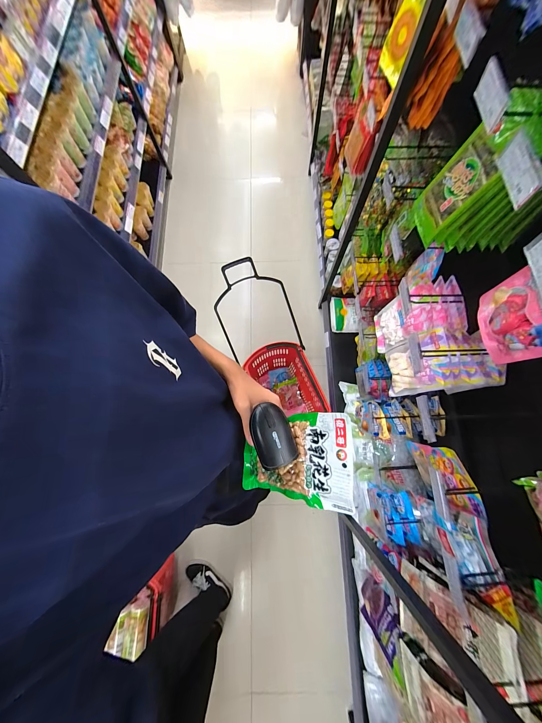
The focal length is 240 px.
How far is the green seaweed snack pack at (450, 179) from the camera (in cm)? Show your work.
Edge pixels: (487, 136), (418, 233)
Physical size ~ 28.0 cm
Apparent size = sqrt((487 - 418)**2 + (233 - 136)**2) = 119 px
Distance from the camera = focal length * physical size / apparent size = 240 * 28.0 / 119 = 56.5 cm
